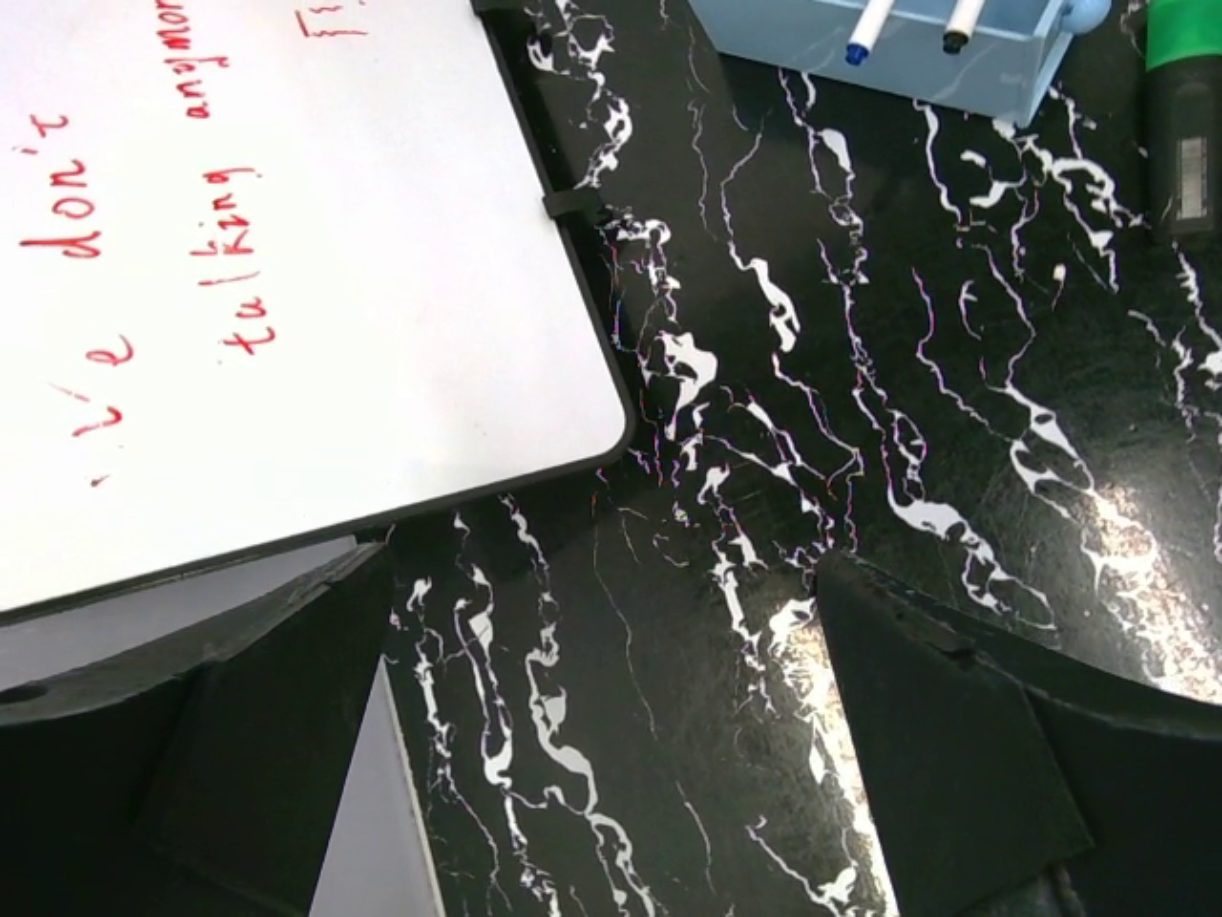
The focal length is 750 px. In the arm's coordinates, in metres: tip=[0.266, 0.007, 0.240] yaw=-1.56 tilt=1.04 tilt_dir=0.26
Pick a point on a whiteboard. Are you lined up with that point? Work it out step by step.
Whiteboard: pixel (384, 348)
Where the gripper would land if lowered vertically: (794, 563)
Error right in the image ≈ -0.175 m
Error up in the image ≈ 0.098 m
Image right, in the arm's axes = (cos(yaw), sin(yaw)) = (cos(-1.56), sin(-1.56)) = (0.011, -1.000)
Image up, in the arm's axes = (-sin(yaw), cos(yaw)) = (1.000, 0.011)
Move = error right × image right + error up × image up = -0.175 × (0.011, -1.000) + 0.098 × (1.000, 0.011) = (0.096, 0.176) m
Target = tip + move = (0.266, 0.007) + (0.096, 0.176) = (0.362, 0.183) m
Length of the move = √(0.096² + 0.176²) = 0.200 m
Lined up (within 0.02 m)? 0.200 ≥ 0.02, so no
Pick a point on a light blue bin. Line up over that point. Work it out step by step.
Light blue bin: pixel (999, 77)
Where the gripper would land if lowered vertically: (794, 563)
Error right in the image ≈ 0.097 m
Error up in the image ≈ 0.205 m
Image right, in the arm's axes = (cos(yaw), sin(yaw)) = (cos(-1.56), sin(-1.56)) = (0.011, -1.000)
Image up, in the arm's axes = (-sin(yaw), cos(yaw)) = (1.000, 0.011)
Move = error right × image right + error up × image up = 0.097 × (0.011, -1.000) + 0.205 × (1.000, 0.011) = (0.206, -0.095) m
Target = tip + move = (0.266, 0.007) + (0.206, -0.095) = (0.472, -0.088) m
Length of the move = √(0.206² + (-0.095)²) = 0.227 m
Lined up before the move (within 0.02 m)? 0.227 ≥ 0.02, so no
